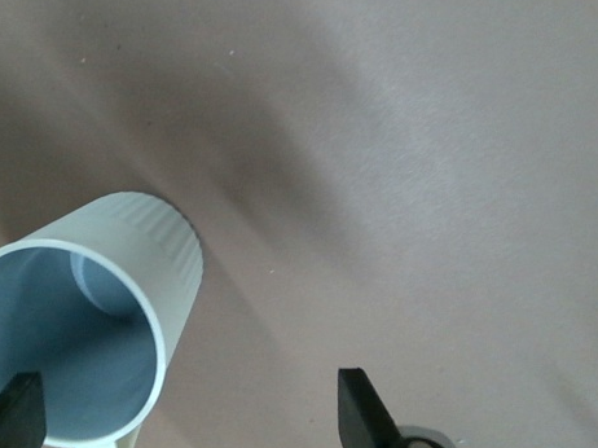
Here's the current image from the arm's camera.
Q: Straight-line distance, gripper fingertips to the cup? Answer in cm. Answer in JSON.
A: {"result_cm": 11.7}
